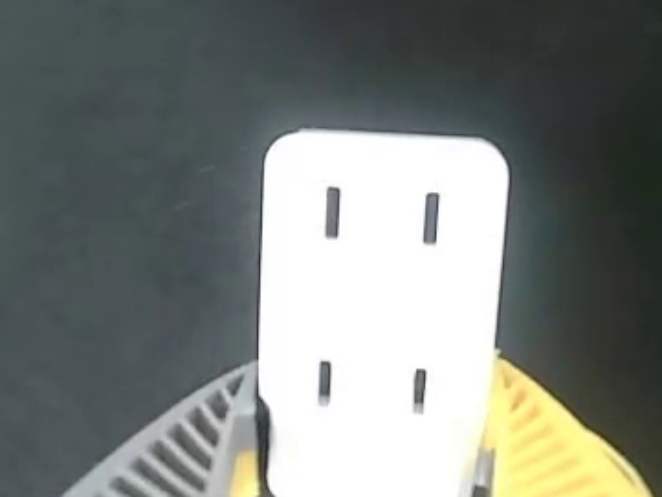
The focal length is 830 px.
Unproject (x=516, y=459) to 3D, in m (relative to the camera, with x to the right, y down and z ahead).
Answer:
(0.024, 0.027, 0.108)

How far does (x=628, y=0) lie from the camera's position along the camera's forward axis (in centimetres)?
15.8

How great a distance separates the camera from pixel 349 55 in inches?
6.43

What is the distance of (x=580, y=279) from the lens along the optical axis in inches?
6.79

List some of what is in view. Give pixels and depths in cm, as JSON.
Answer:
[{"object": "white outlet block", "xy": [384, 327], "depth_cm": 11.9}]

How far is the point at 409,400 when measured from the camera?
12.0cm

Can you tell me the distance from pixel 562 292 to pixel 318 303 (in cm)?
7.3

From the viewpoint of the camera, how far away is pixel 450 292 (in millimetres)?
117

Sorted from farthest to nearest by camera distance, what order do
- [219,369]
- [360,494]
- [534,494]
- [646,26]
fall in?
[219,369] → [646,26] → [360,494] → [534,494]

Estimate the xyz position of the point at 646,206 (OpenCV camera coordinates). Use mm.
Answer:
(63, -8, 168)

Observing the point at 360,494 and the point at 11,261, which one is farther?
the point at 11,261

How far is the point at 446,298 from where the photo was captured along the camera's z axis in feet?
0.385

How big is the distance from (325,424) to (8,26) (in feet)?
0.336

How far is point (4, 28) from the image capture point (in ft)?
0.540

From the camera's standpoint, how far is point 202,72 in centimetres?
16.5

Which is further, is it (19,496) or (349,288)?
(19,496)

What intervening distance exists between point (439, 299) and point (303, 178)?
26 millimetres

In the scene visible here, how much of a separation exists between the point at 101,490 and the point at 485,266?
5.8 cm
